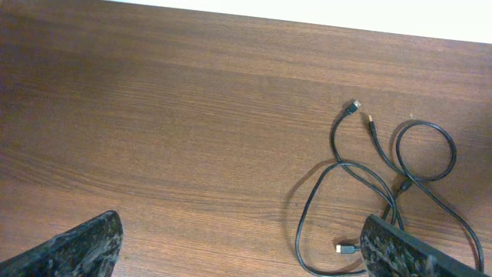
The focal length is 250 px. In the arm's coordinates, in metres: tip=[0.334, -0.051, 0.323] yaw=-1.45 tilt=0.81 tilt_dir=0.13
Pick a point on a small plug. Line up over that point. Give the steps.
Small plug: at (350, 110)
Spot straight below the gripper: (245, 230)
Error right in the picture ~ 0.199 m
Error up in the picture ~ 0.219 m
Picture right, in the arm's axes = (cos(yaw), sin(yaw)) = (cos(-1.45), sin(-1.45)) = (0.121, -0.993)
Picture up, in the arm's axes = (-sin(yaw), cos(yaw)) = (0.993, 0.121)
Move = error right * picture right + error up * picture up = 0.199 * (0.121, -0.993) + 0.219 * (0.993, 0.121) = (0.242, -0.171) m
Target = tip + move = (0.334, -0.051) + (0.242, -0.171) = (0.576, -0.222) m
Length of the move = sqrt(0.242**2 + (-0.171)**2) = 0.296 m
Lined up before moving (within 0.02 m)? 0.296 >= 0.02, so no
